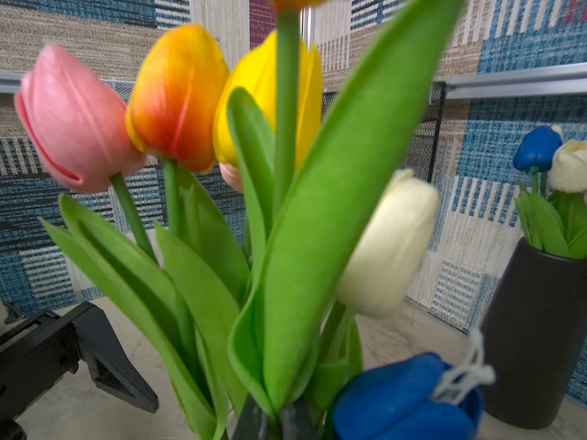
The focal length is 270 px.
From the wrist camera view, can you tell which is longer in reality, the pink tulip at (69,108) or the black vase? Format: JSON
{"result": "black vase"}
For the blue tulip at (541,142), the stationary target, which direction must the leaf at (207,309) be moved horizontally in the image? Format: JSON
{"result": "right"}
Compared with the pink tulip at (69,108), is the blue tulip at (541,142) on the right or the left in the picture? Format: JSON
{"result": "right"}
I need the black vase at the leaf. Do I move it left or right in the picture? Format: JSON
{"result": "left"}
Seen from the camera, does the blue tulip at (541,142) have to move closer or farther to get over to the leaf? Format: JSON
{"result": "closer"}
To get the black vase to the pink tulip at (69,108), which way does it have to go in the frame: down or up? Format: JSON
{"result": "up"}
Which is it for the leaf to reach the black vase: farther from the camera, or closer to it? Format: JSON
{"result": "farther"}
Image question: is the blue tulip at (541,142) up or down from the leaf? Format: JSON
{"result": "up"}
